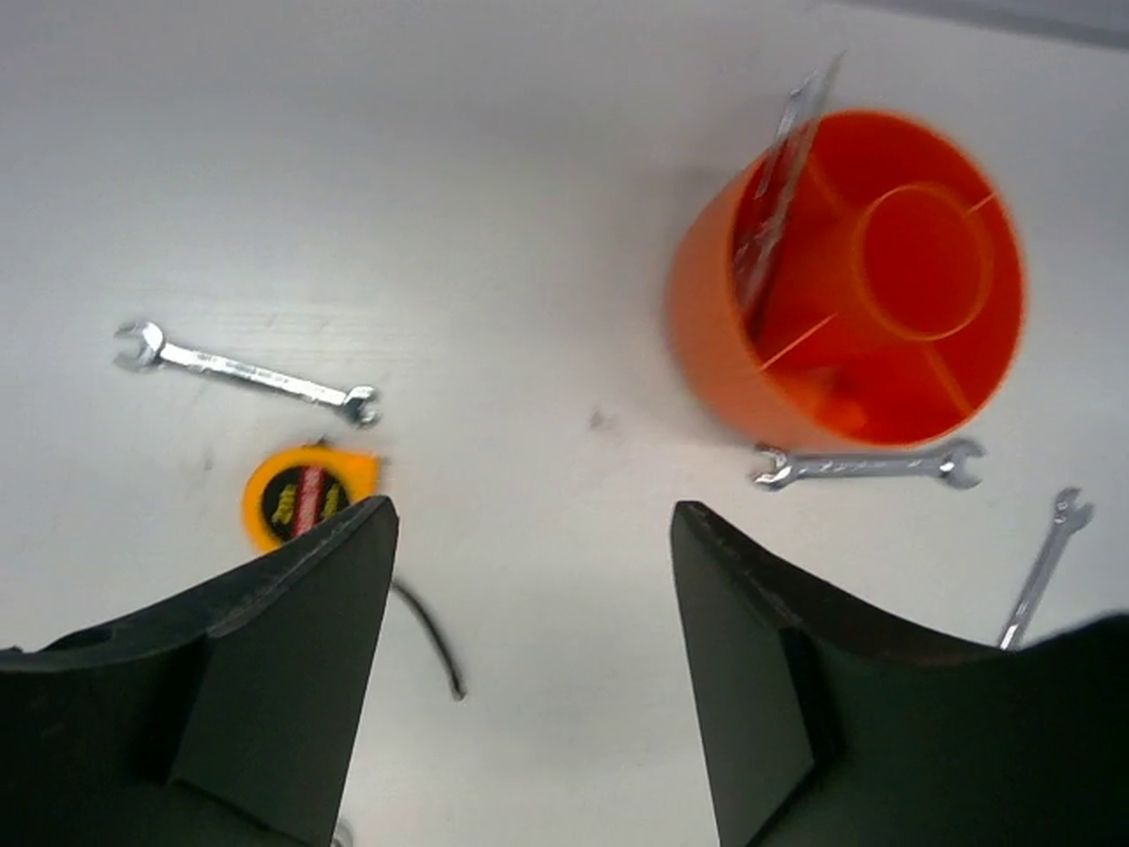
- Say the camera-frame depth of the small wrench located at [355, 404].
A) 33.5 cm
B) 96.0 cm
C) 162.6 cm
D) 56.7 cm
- A)
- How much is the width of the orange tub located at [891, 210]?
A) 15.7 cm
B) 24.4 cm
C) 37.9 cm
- A)
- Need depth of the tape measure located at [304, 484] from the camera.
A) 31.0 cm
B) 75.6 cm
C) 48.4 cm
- A)
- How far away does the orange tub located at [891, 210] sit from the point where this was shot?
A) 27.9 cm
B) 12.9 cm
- A)
